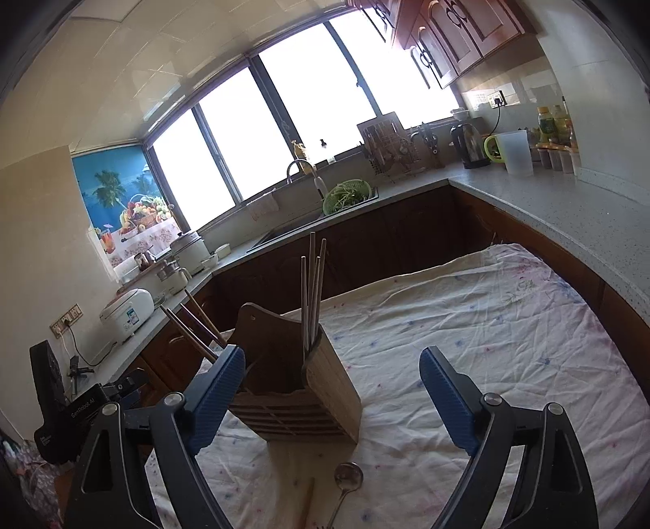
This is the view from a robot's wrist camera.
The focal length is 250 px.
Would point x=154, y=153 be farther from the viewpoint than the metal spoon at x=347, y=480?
yes
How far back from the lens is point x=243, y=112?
about 162.6 cm
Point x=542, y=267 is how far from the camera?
about 32.9 cm
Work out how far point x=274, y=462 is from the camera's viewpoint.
about 26.1 cm
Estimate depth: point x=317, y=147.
about 161.6 cm
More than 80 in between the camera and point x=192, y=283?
no
